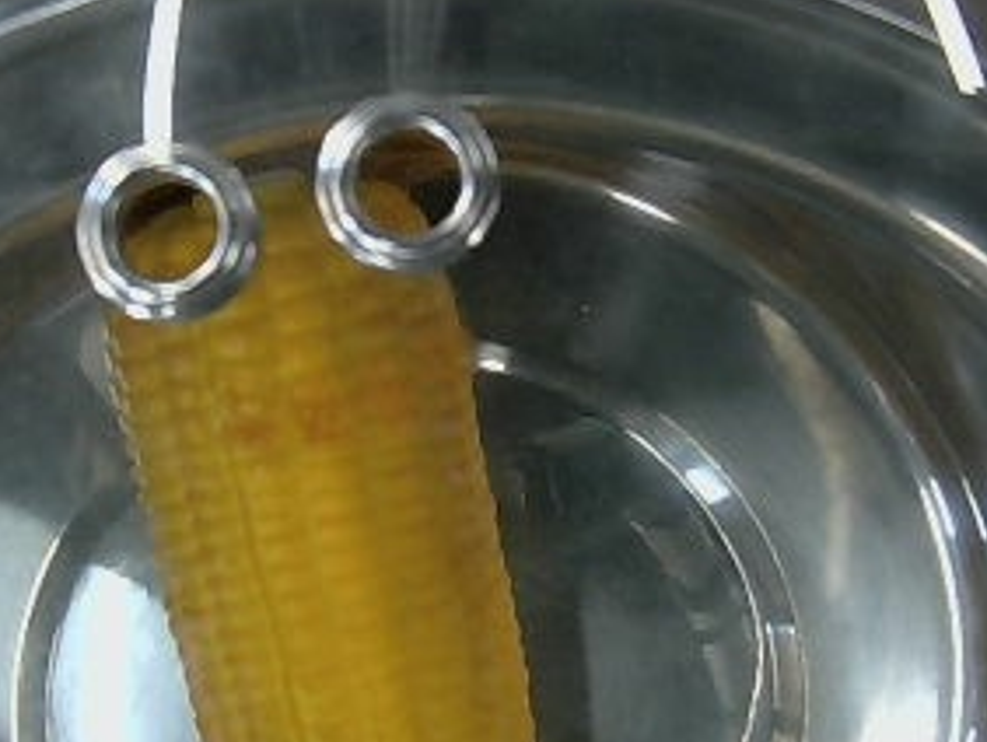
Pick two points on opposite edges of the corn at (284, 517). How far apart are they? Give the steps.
Actual size ≈ 4.7 cm
Edge pixels: (160, 547), (483, 469)
Apparent size = √((483 − 160)² + (547 − 469)²) = 332 px
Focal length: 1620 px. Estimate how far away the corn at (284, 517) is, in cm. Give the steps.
Depth = focal length × actual size / apparent size = 1620 × 4.7 / 332 = 22.9 cm
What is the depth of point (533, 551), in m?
0.281
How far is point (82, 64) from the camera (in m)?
0.171
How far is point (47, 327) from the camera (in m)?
0.223
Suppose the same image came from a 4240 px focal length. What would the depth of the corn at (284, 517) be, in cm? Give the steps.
Depth = focal length × actual size / apparent size = 4240 × 4.7 / 332 = 60.0 cm
